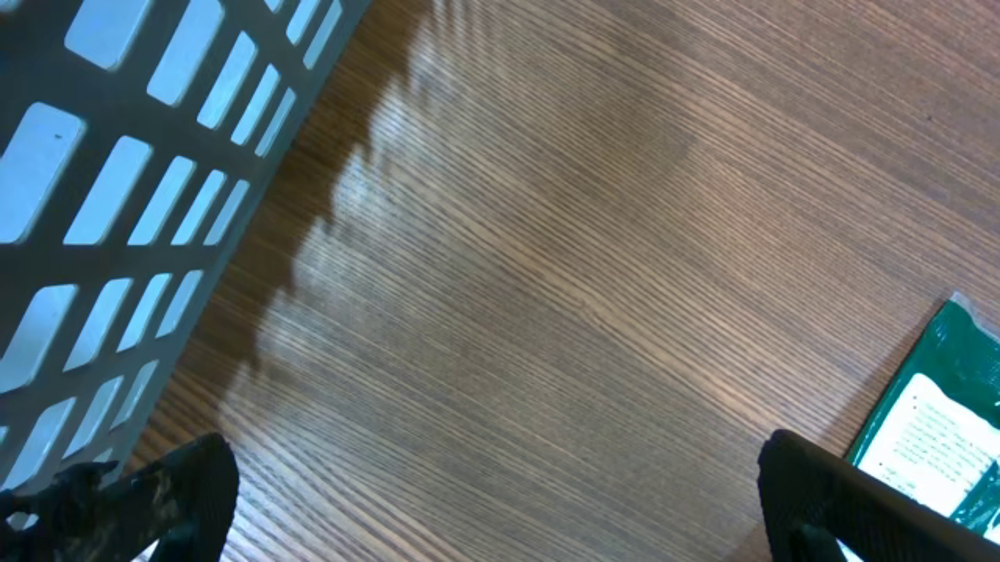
Can you tell me the distance from the gripper's fingers to the green package? Report lengths in inches.
9.8 inches
